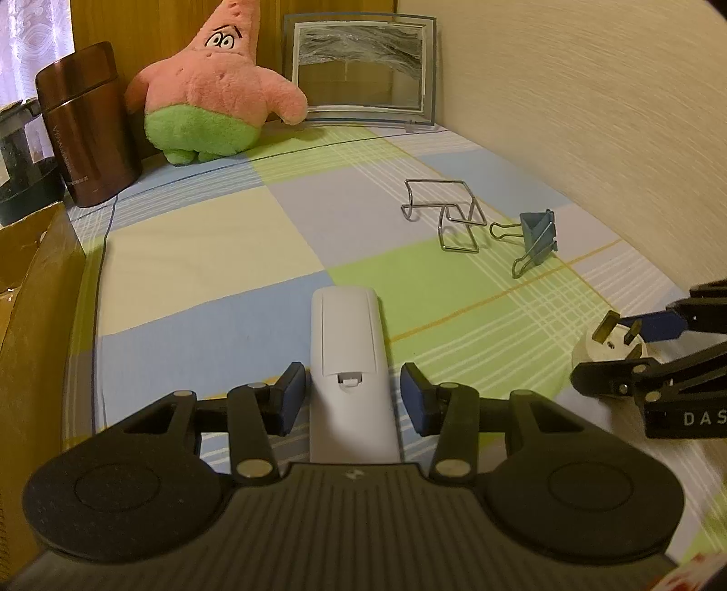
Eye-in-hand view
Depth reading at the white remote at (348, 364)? 0.152 m
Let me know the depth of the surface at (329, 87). 0.417 m
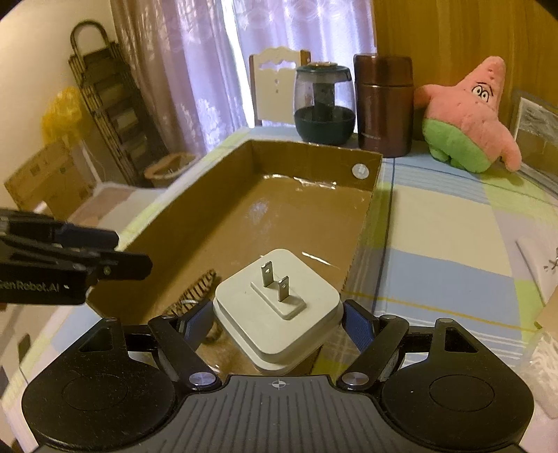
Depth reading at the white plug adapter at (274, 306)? 0.118 m
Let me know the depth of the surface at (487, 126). 0.294 m
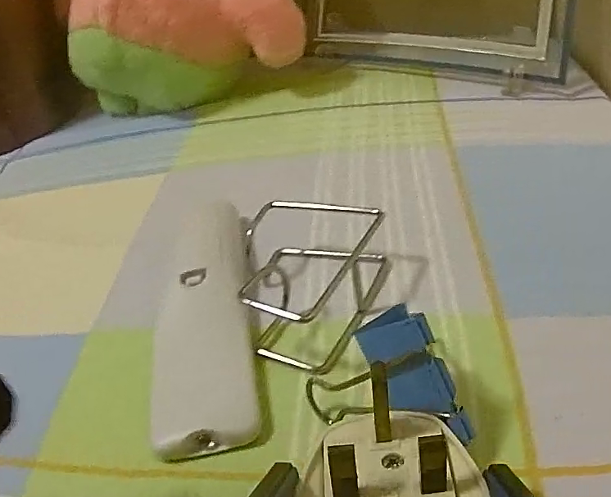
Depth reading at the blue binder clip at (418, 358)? 0.157 m
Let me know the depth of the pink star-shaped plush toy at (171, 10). 0.398 m
